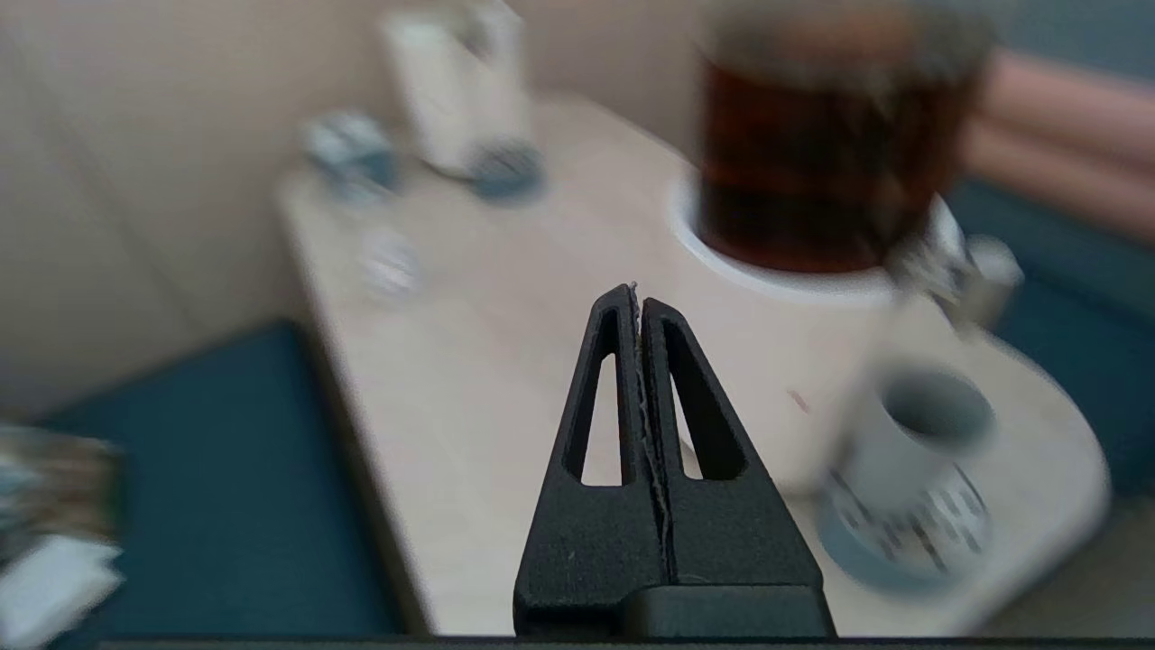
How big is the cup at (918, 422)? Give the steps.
Real size: about 13.0 cm
Endpoints: (842, 487), (968, 380)
Size in pixels = sqrt((968 - 842)^2 + (487 - 380)^2) = 165 px
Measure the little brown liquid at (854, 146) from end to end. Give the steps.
Real size: about 15.1 cm
Endpoints: (705, 136), (955, 153)
Size in pixels = sqrt((955 - 705)^2 + (153 - 136)^2) = 251 px
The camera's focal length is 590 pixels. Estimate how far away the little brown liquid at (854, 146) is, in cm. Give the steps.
Distance from the camera = focal length * real size / size in pixels = 590 * 15.1 / 251 = 35.5 cm
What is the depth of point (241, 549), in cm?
86.8
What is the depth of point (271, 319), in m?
1.334
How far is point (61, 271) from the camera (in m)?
1.057
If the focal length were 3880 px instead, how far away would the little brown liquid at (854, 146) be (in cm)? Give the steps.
Distance from the camera = focal length * real size / size in pixels = 3880 * 15.1 / 251 = 233.4 cm
